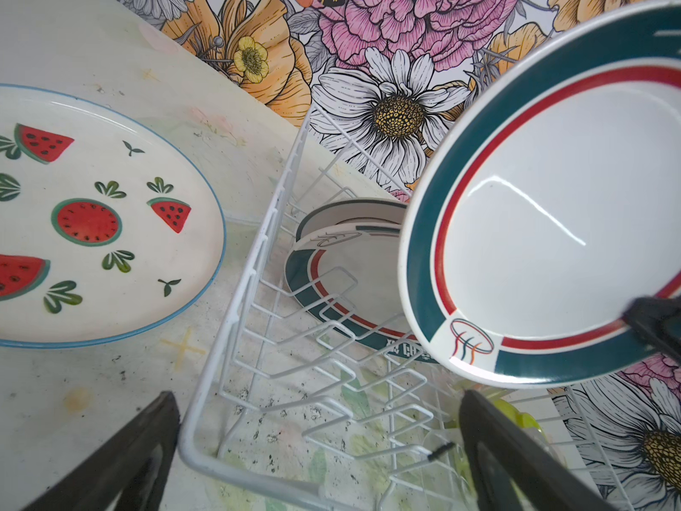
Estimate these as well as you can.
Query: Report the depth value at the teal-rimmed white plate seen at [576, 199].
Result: The depth is 15.1 cm.
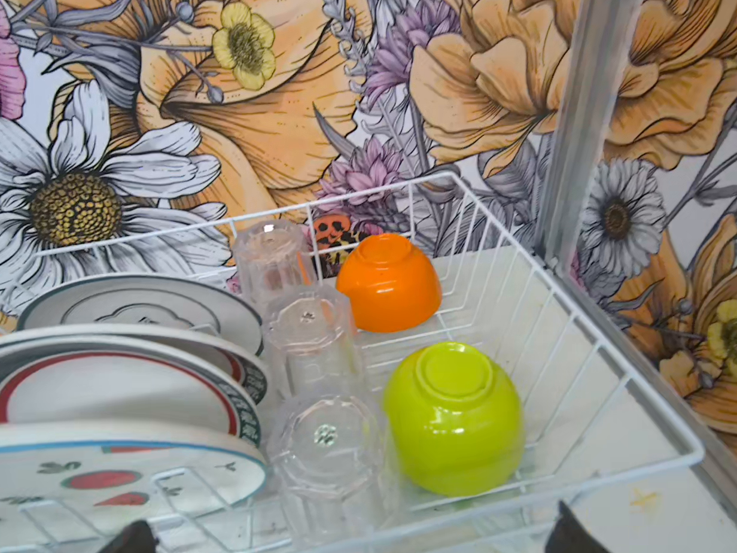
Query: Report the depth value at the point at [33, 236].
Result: The depth is 44.9 cm.
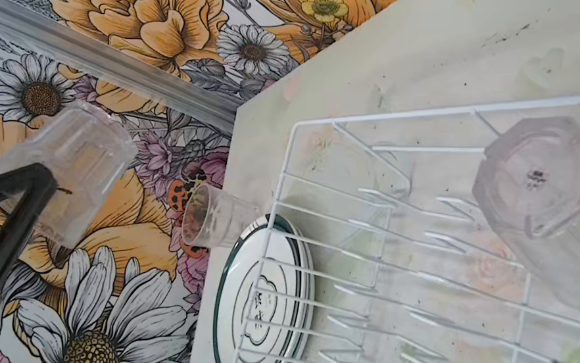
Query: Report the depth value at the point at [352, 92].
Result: The depth is 56.6 cm.
